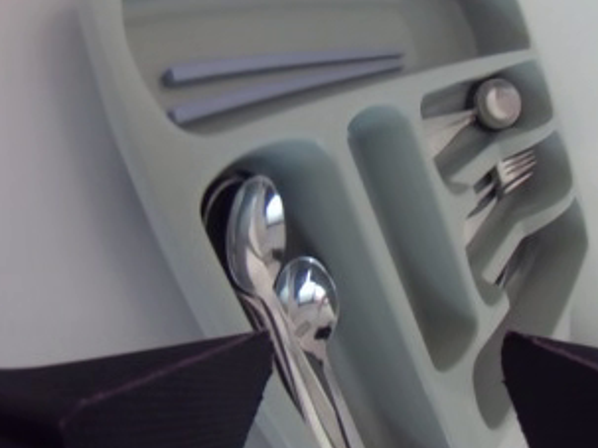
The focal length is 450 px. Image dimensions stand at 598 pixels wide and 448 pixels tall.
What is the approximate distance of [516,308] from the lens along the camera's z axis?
0.302m

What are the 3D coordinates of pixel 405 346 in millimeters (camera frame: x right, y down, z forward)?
(43, 51, 176)

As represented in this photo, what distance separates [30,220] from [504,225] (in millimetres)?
304

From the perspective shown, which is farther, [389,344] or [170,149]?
[389,344]

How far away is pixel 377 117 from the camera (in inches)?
7.53

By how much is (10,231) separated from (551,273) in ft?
1.211

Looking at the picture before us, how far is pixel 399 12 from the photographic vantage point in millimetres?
286

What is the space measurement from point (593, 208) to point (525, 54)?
36.6cm

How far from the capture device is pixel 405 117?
190 millimetres

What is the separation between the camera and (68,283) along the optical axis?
0.130 metres

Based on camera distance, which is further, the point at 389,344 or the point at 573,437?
the point at 389,344

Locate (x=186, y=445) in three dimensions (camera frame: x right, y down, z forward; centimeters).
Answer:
(-2.2, 4.0, 7.3)

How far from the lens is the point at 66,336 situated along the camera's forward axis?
0.126 meters

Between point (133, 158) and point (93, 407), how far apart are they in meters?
0.085

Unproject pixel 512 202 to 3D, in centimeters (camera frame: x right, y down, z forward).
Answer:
(17.2, -1.8, 33.6)

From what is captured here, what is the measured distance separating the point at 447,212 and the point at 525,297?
0.554 feet

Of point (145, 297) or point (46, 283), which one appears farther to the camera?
point (145, 297)

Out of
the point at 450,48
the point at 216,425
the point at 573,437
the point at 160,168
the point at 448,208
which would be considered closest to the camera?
the point at 573,437

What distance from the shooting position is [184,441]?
73 millimetres

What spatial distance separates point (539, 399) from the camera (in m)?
0.077

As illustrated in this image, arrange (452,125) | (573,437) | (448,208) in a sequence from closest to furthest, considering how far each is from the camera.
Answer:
(573,437)
(448,208)
(452,125)

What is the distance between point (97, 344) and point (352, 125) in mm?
138

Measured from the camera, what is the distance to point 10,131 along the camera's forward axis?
122 mm
